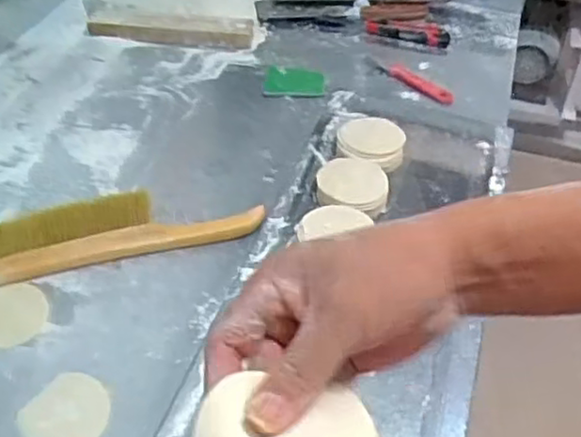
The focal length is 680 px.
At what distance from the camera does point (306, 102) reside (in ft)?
3.399

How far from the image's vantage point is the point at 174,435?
62.4cm

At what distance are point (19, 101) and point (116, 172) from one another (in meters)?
0.230

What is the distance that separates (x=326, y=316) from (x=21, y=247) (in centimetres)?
57.6

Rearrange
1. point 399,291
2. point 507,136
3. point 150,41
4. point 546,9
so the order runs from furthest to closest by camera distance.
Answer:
point 546,9, point 150,41, point 507,136, point 399,291

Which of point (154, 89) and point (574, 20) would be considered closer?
point (154, 89)

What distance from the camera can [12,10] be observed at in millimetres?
1162

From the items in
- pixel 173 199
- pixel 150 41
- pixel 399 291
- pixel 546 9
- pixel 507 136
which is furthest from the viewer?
pixel 546 9

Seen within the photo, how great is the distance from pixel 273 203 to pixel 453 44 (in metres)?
0.548

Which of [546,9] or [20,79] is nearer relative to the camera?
[20,79]

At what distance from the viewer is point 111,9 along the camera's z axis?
121.2 cm

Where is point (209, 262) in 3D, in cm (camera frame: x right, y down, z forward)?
(-9.6, 5.2, 79.6)

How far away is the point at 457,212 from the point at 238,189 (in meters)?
0.573

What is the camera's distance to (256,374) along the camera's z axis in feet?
1.091

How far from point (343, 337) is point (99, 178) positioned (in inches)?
25.84

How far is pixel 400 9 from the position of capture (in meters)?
1.263

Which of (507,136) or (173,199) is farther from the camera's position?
(507,136)

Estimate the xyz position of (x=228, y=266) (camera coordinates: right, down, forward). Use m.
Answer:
(-0.072, 0.056, 0.789)

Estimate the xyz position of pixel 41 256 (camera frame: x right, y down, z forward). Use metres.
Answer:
(-0.283, 0.043, 0.768)

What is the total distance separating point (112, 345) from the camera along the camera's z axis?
721 millimetres

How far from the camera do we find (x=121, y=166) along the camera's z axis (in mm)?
917

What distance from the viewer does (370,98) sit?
3.384ft

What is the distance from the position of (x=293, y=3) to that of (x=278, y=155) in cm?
42.6
